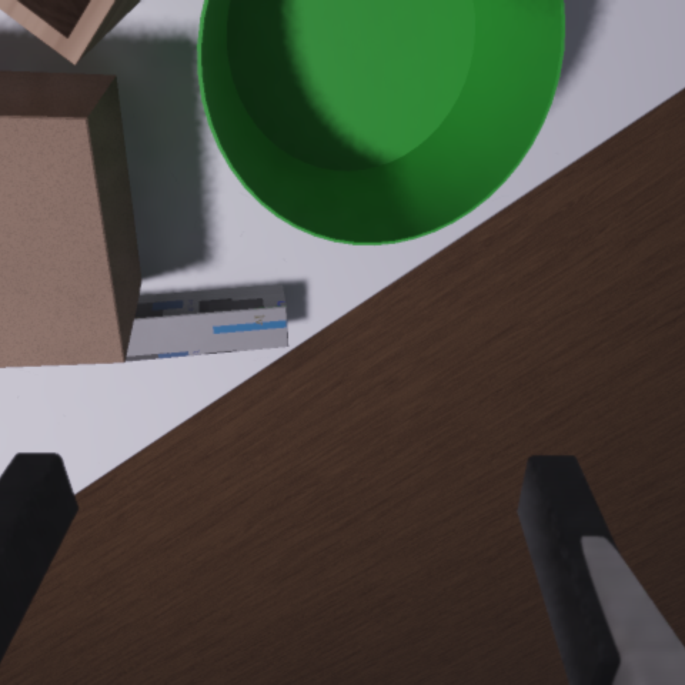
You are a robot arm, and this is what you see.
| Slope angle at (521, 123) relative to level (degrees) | 87 |
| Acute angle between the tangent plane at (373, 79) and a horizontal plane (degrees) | 0 |
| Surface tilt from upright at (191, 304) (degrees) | 0 |
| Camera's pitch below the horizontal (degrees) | 55 |
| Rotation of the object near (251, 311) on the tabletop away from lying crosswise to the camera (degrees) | 0 |
